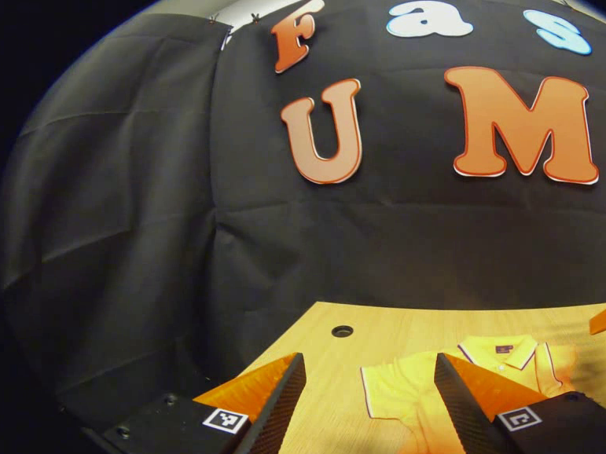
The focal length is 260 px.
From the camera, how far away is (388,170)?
57.2 cm

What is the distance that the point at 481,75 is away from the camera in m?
0.369

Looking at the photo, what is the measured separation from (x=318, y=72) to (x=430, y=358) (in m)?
0.849

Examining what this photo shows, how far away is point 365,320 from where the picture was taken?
1.854ft

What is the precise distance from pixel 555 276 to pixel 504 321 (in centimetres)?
21.1

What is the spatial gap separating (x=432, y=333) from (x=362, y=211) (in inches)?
15.22

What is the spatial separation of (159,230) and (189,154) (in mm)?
288

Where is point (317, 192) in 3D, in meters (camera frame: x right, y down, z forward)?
(0.040, -0.110, 0.706)

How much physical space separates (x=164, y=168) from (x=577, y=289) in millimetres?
1269

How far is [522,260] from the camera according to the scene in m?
0.436

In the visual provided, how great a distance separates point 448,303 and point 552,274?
12.54 inches

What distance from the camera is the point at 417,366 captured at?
354 mm

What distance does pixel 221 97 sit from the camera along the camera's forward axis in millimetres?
780

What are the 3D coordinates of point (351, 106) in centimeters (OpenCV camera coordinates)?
(10.3, -35.3, 57.1)

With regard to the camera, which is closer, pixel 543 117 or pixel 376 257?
pixel 543 117

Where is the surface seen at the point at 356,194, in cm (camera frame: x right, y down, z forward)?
(13.6, -9.7, 63.9)

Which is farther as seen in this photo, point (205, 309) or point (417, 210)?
point (205, 309)

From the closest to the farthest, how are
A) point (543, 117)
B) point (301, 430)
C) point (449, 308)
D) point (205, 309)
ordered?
point (301, 430)
point (543, 117)
point (449, 308)
point (205, 309)

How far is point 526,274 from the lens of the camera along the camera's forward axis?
436 mm

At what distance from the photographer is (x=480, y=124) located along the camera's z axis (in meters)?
0.414

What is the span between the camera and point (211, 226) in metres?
0.807

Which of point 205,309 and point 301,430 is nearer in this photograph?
point 301,430

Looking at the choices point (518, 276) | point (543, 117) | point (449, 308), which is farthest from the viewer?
point (449, 308)
